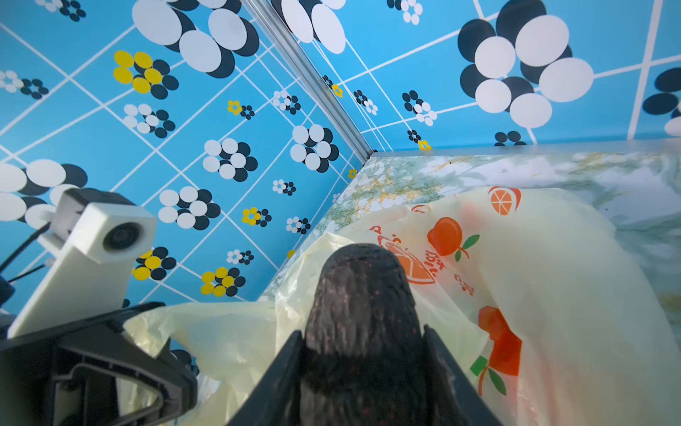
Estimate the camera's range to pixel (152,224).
186 millimetres.
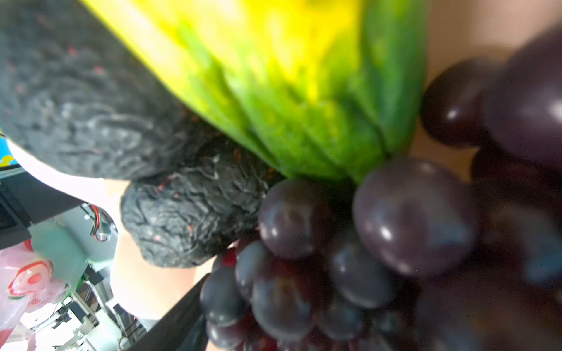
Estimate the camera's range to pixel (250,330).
78 millimetres.
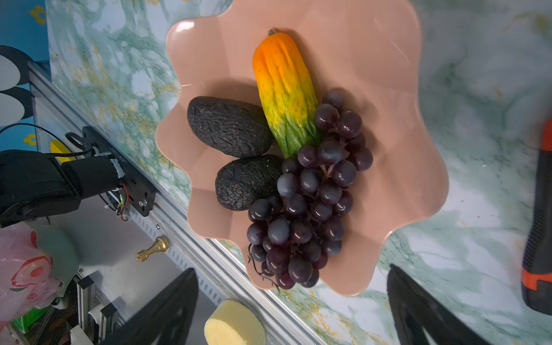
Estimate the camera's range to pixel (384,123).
146 millimetres.
